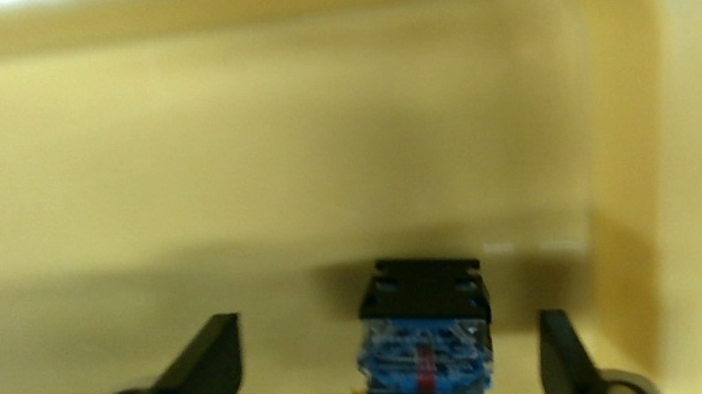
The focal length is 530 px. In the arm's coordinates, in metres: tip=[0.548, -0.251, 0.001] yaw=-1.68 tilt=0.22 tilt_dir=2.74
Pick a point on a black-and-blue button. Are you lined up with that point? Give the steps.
Black-and-blue button: at (424, 347)
Where the gripper would land: (390, 322)
Offset right in the picture ≈ 0.012 m
Offset up in the picture ≈ 0.008 m, after correcting for the viewing angle (in raw pixels, the point is below the landing spot)
Picture right, in the arm's axes = (cos(yaw), sin(yaw)) = (cos(-1.68), sin(-1.68)) = (-0.109, -0.994)
Picture up, in the arm's axes = (-sin(yaw), cos(yaw)) = (0.994, -0.109)
Move = offset right * picture right + offset up * picture up = 0.012 * (-0.109, -0.994) + 0.008 * (0.994, -0.109) = (0.007, -0.013) m
Goal = tip + move = (0.548, -0.251) + (0.007, -0.013) = (0.555, -0.264) m
Length of the move = sqrt(0.007^2 + (-0.013)^2) = 0.015 m
Lined up (within 0.02 m)? 0.015 < 0.02, so yes
